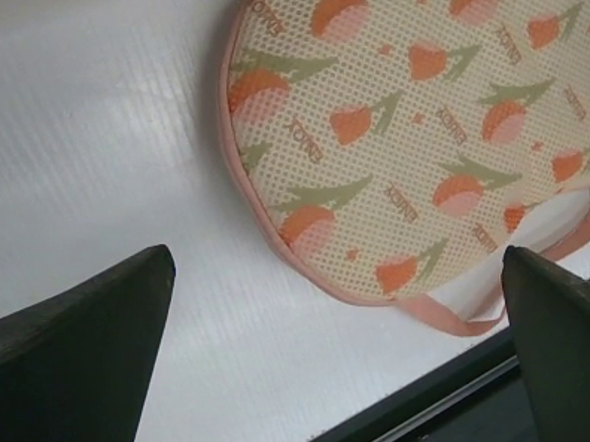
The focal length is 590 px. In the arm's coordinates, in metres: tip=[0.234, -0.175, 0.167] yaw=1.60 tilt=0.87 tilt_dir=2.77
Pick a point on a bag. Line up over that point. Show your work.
Bag: pixel (432, 78)
Spot straight below the gripper: (207, 196)
Offset right in the picture ≈ 0.103 m
Offset up in the picture ≈ 0.057 m
Picture right, in the arm's axes = (cos(yaw), sin(yaw)) = (cos(1.60), sin(1.60)) = (-0.029, 1.000)
Picture up, in the arm's axes = (-sin(yaw), cos(yaw)) = (-1.000, -0.029)
Move = offset right × picture right + offset up × picture up = 0.103 × (-0.029, 1.000) + 0.057 × (-1.000, -0.029) = (-0.060, 0.101) m
Goal = tip + move = (0.234, -0.175) + (-0.060, 0.101) = (0.174, -0.074) m
Length of the move = √((-0.060)² + 0.101²) = 0.117 m
Lined up to begin with (within 0.02 m)? 0.117 ≥ 0.02, so no
